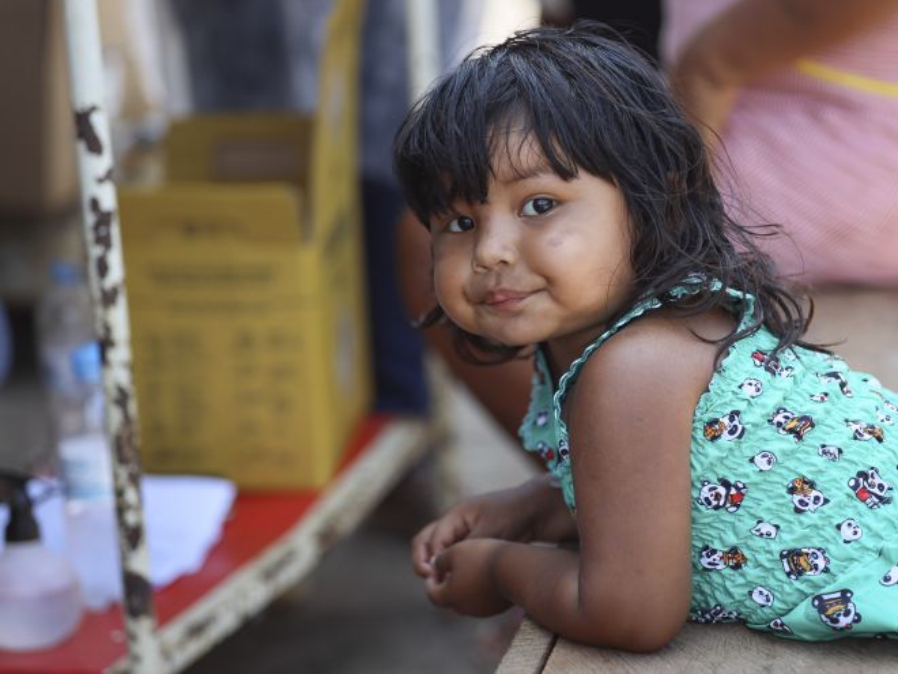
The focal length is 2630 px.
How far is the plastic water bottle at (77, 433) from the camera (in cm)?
190.8
